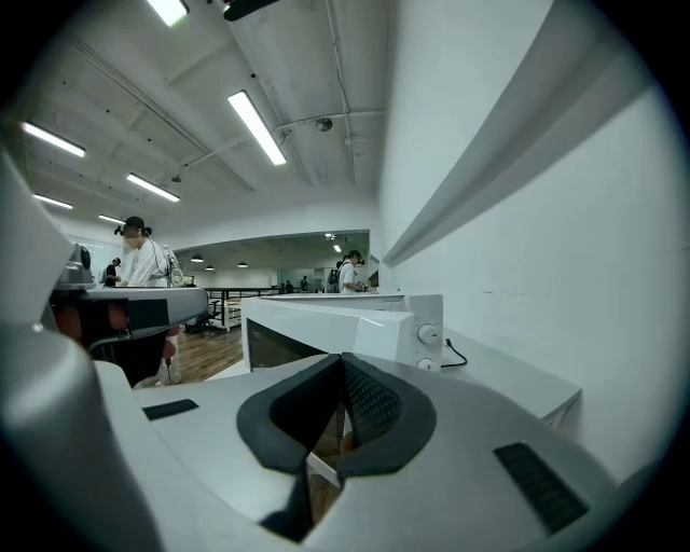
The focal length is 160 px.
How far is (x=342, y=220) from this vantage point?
9.834 feet

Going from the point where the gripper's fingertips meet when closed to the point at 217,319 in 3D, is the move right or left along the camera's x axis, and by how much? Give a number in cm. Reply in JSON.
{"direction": "left", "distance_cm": 279.6}

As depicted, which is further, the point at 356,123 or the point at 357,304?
the point at 356,123

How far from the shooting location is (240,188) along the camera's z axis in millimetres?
3290

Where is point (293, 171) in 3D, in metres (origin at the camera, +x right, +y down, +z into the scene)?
(-0.977, -1.992, 2.841)

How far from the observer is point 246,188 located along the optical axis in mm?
3092

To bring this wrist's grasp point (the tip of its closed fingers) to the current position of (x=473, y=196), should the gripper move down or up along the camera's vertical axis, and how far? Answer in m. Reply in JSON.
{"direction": "up", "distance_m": 0.406}

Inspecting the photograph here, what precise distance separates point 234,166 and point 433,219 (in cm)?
347.0

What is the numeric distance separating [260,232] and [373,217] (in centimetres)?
233.5

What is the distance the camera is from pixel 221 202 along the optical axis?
3.34 meters

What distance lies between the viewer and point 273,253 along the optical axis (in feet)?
14.74

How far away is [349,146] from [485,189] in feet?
6.67

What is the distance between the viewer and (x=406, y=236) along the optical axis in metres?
1.43

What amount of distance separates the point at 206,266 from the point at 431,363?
21.131 ft

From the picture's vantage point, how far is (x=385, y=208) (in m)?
2.14

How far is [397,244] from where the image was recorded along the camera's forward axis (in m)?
1.68

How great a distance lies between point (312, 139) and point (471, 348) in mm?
2867

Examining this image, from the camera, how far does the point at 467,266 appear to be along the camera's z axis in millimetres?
704

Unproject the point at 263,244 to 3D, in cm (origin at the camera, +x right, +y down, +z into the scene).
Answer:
(-235.1, -85.0, 448.9)

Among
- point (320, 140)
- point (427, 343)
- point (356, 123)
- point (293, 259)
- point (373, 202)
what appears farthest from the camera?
point (293, 259)

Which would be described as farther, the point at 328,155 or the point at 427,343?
the point at 328,155

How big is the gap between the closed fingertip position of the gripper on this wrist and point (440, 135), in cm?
89.4

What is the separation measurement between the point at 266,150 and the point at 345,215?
5.661 feet

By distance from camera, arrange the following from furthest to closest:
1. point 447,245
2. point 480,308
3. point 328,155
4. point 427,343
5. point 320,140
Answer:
point 328,155, point 320,140, point 447,245, point 480,308, point 427,343

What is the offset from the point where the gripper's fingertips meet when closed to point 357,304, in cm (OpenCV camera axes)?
(3.7, 1.5, 24.0)

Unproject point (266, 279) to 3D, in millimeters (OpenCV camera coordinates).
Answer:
(-2180, 192, 4390)

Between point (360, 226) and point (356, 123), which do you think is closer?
point (356, 123)
